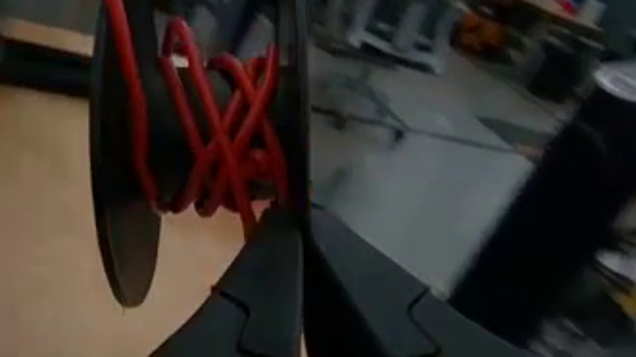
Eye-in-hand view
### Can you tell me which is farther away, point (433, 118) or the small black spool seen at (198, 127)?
Point (433, 118)

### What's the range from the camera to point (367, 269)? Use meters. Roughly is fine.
Around 0.08 m

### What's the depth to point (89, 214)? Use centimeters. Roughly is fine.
Around 45 cm

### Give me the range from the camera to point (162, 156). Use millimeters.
Around 114 mm

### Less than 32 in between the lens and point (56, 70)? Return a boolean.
True

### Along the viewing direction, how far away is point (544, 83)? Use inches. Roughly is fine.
Around 207 in

